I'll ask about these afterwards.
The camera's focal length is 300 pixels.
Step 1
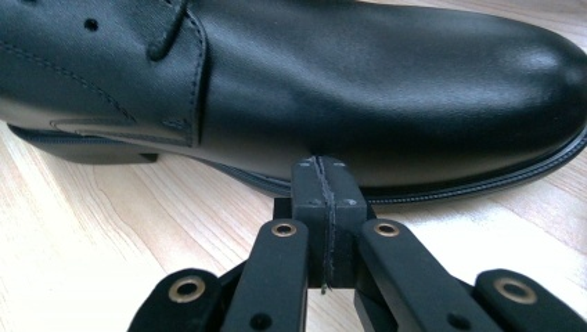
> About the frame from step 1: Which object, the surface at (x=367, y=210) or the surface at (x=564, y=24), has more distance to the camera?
surface at (x=564, y=24)
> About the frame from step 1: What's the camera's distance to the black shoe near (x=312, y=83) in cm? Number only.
9.3
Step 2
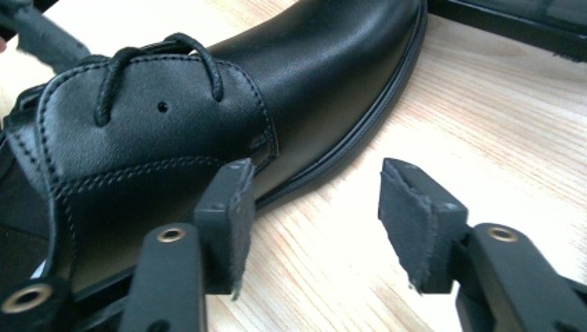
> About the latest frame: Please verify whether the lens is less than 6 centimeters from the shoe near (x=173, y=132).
No
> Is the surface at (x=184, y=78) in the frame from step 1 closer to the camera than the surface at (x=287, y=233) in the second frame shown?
Yes
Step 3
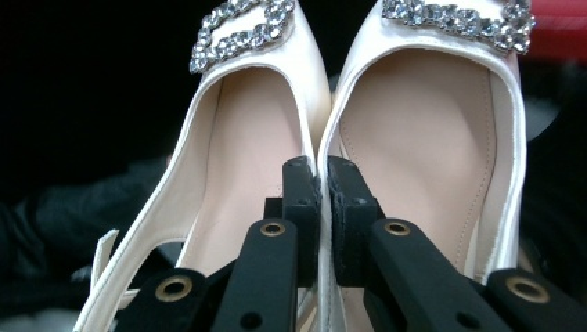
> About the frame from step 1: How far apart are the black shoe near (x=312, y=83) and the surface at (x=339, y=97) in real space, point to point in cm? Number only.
1.0
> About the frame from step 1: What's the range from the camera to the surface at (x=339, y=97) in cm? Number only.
9.2
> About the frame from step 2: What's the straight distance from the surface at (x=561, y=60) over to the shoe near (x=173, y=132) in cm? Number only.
19.7
